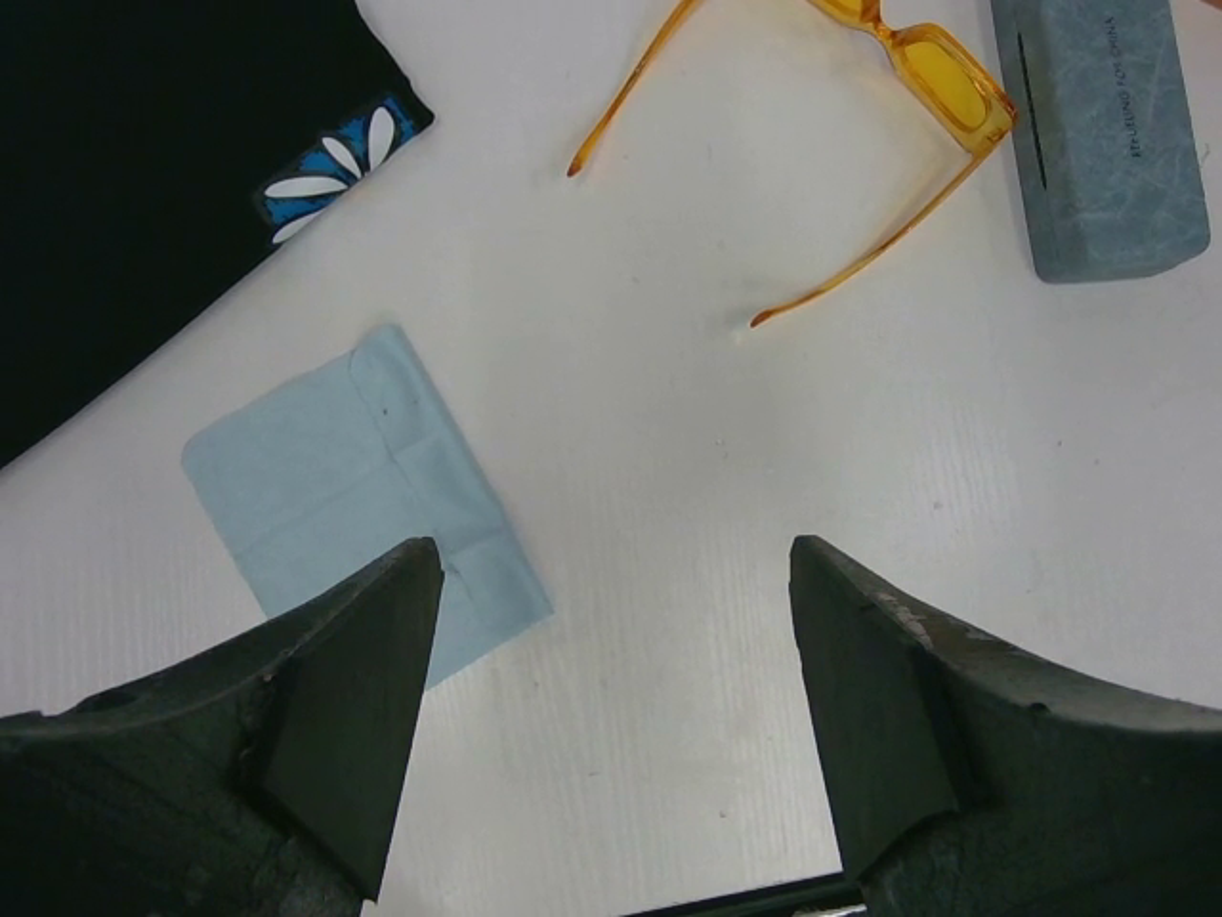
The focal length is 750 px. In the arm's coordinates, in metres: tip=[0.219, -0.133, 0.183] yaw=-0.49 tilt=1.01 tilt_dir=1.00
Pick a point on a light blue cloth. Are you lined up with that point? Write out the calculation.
Light blue cloth: at (346, 463)
Spot straight below the gripper: (567, 553)
Error right in the picture ≈ -0.091 m
Error up in the picture ≈ 0.039 m
Picture right, in the arm's axes = (cos(yaw), sin(yaw)) = (cos(-0.49), sin(-0.49)) = (0.882, -0.471)
Picture up, in the arm's axes = (-sin(yaw), cos(yaw)) = (0.471, 0.882)
Move = error right · picture right + error up · picture up = -0.091 · (0.882, -0.471) + 0.039 · (0.471, 0.882) = (-0.062, 0.077) m
Goal = tip + move = (0.219, -0.133) + (-0.062, 0.077) = (0.157, -0.056) m
Distance to move = √((-0.062)² + 0.077²) = 0.099 m
Lined up (within 0.02 m)? 0.099 ≥ 0.02, so no
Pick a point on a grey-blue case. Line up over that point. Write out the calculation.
Grey-blue case: at (1104, 144)
Spot straight below the gripper: (567, 553)
Error right in the picture ≈ 0.238 m
Error up in the picture ≈ 0.179 m
Picture right, in the arm's axes = (cos(yaw), sin(yaw)) = (cos(-0.49), sin(-0.49)) = (0.882, -0.471)
Picture up, in the arm's axes = (-sin(yaw), cos(yaw)) = (0.471, 0.882)
Move = error right · picture right + error up · picture up = 0.238 · (0.882, -0.471) + 0.179 · (0.471, 0.882) = (0.294, 0.046) m
Goal = tip + move = (0.219, -0.133) + (0.294, 0.046) = (0.513, -0.087) m
Distance to move = √(0.294² + 0.046²) = 0.298 m
Lined up before moving (within 0.02 m)? 0.298 ≥ 0.02, so no
